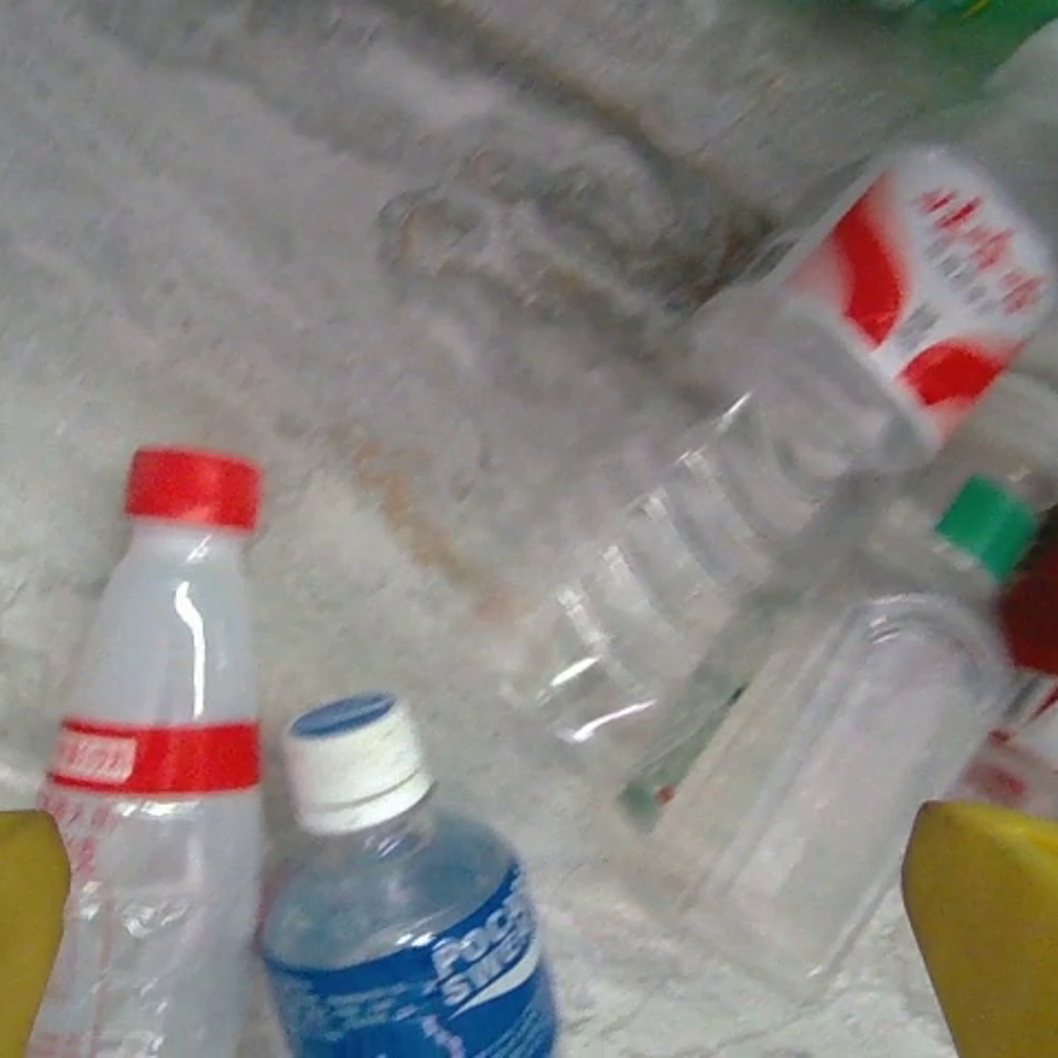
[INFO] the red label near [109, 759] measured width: 14 mm
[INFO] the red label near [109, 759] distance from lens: 178 mm
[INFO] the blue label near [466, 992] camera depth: 179 mm
